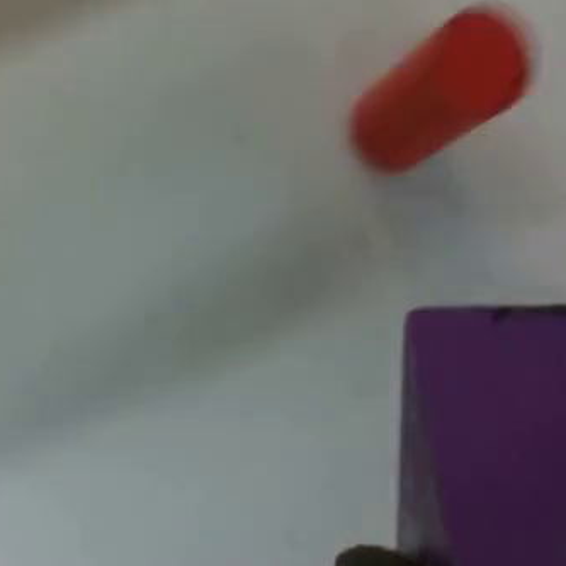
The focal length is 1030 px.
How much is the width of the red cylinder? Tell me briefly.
The red cylinder: about 0.027 m.
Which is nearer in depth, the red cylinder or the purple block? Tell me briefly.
The purple block, it seems.
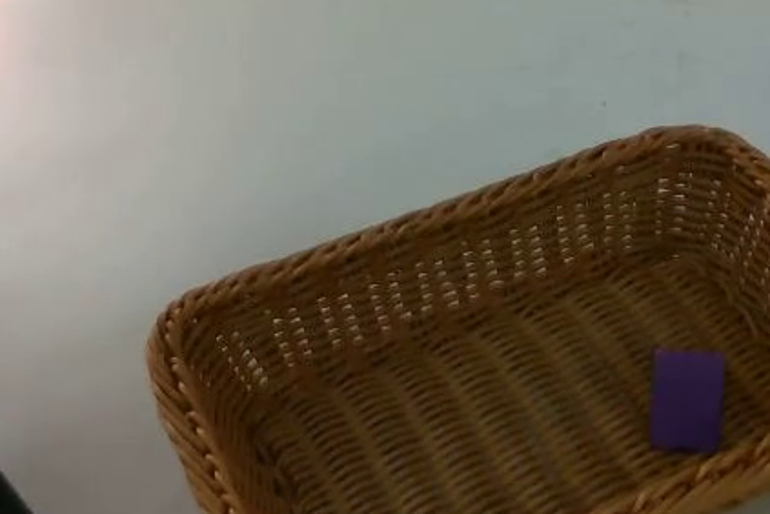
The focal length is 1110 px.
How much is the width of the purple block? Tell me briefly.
The purple block: about 0.029 m.
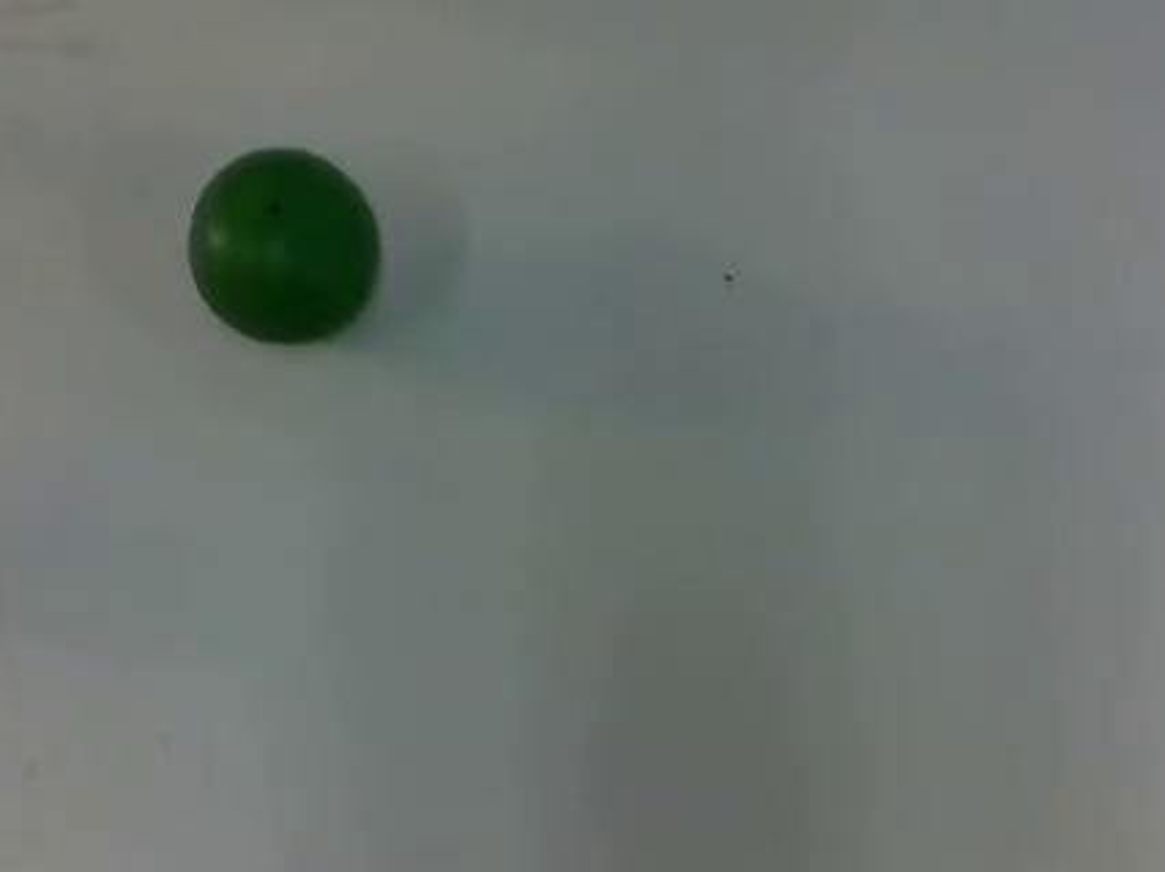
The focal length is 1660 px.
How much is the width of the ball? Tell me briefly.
The ball: about 0.044 m.
